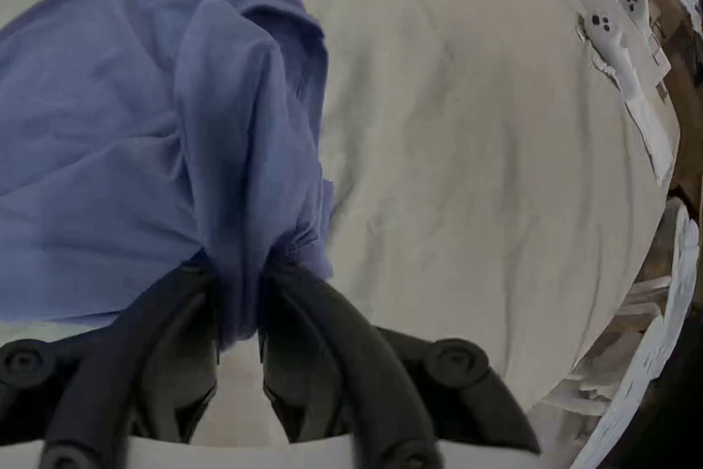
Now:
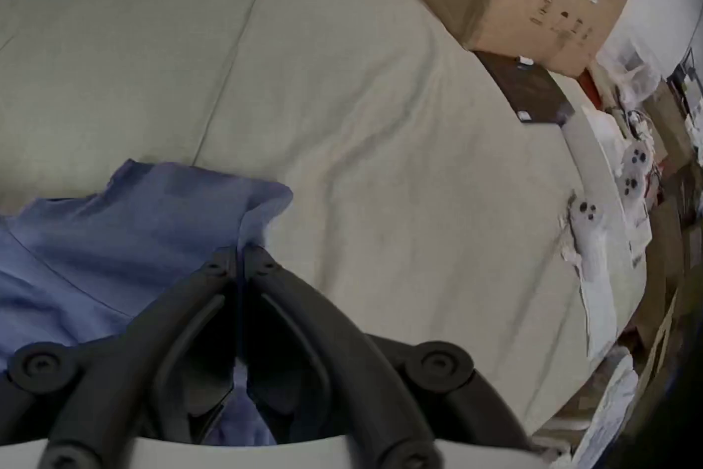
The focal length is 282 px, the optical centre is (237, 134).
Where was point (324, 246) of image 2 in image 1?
[342, 44]
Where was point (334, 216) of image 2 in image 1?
[342, 18]
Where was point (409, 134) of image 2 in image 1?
out of view
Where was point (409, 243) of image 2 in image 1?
[435, 34]
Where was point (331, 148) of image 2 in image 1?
out of view
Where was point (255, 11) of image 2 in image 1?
out of view
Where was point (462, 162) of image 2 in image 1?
out of view
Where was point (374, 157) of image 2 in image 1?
out of view
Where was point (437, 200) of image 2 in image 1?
out of view
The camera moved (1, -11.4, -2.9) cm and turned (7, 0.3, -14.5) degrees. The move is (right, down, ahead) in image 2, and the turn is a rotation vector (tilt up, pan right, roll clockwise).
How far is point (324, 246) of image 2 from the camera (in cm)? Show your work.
Match in image 1: (342, 44)
Lens distortion: too large to triangulate
Depth by eye ≈ 21.9 cm
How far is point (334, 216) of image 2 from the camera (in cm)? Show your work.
Match in image 1: (342, 18)
Lens distortion: too large to triangulate
Depth by eye ≈ 23.3 cm
